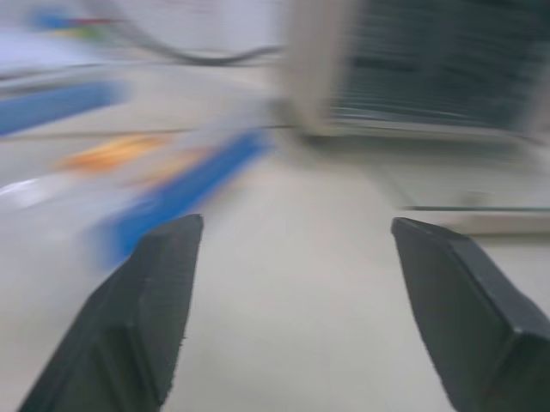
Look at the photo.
Query: What's the camera's distance to the surface at (x=151, y=358)? (Unit: meters)
Result: 0.063
Query: i need the depth for the surface at (x=412, y=248)
(Unit: meters)
Result: 0.089
Query: Can you tell how far the surface at (x=420, y=223) is from the camera? (Unit: meters)
Result: 0.094
Query: Find the distance between the surface at (x=136, y=349) and the camera. (Unit: meters)
Result: 0.060
Query: At what distance from the camera does the surface at (x=126, y=269) appear? (Unit: meters)
Result: 0.068
